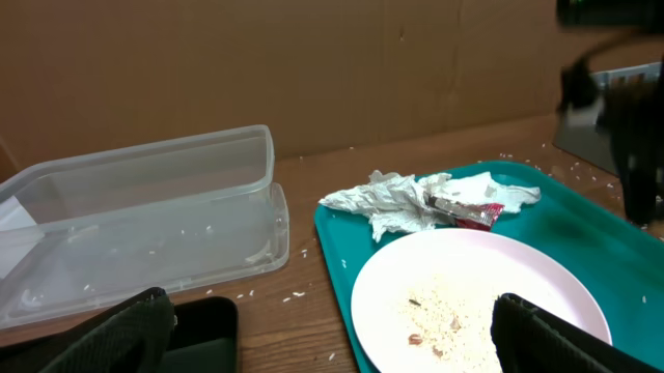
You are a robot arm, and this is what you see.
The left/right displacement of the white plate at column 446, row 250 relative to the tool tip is 0.111 m right.
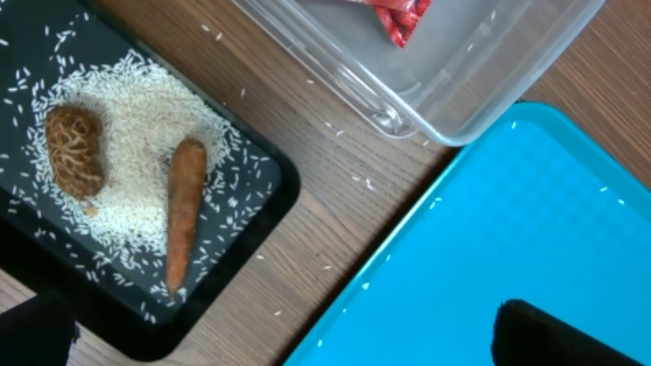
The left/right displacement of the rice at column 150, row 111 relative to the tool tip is 0.100 m left.
